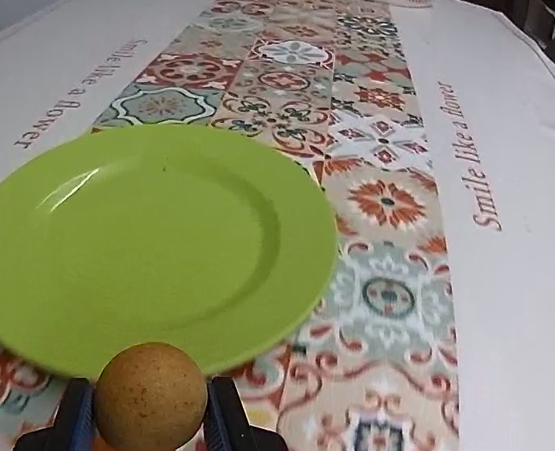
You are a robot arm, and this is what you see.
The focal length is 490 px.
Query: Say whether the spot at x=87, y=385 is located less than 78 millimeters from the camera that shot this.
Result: no
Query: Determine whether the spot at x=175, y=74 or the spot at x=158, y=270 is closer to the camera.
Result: spot at x=158, y=270
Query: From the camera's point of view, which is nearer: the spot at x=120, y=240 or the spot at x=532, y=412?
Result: spot at x=532, y=412
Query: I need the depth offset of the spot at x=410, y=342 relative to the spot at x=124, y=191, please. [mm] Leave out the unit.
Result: -62
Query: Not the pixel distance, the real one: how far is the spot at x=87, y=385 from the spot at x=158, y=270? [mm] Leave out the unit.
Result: 167
